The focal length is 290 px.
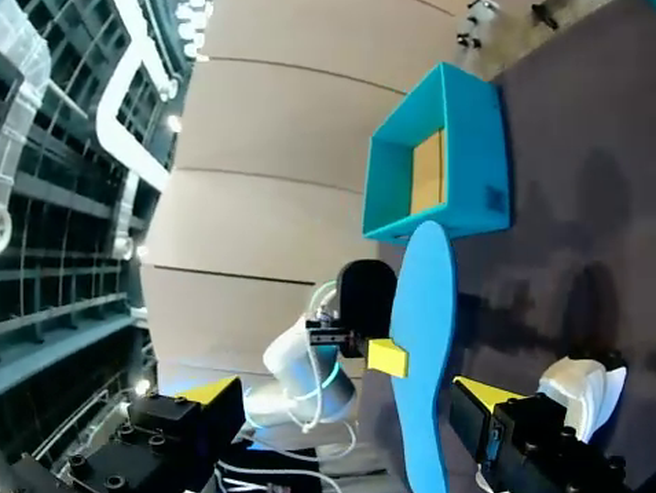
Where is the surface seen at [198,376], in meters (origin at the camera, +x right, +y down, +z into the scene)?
(-0.955, 0.909, 1.796)

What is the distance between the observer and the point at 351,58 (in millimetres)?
1707

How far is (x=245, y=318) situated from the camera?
5.413ft

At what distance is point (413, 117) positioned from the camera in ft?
2.071

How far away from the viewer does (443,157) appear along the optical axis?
0.640 meters

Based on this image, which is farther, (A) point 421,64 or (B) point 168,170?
(B) point 168,170

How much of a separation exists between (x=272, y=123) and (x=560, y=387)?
1.963 m

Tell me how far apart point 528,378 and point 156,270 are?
1.732 m

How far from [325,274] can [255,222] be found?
534mm

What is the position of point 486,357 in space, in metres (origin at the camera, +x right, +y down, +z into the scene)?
(0.272, 0.186, 0.418)

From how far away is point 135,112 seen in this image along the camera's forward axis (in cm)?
456.3

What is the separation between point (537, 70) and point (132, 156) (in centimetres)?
584.9

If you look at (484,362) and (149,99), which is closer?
(484,362)

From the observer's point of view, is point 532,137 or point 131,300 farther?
point 131,300

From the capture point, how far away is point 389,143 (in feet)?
2.549

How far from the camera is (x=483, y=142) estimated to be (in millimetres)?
420

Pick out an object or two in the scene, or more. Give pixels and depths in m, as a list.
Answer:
- shoe (572, 393): 0.167 m
- insole (425, 351): 0.188 m

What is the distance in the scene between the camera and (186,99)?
5.335 feet
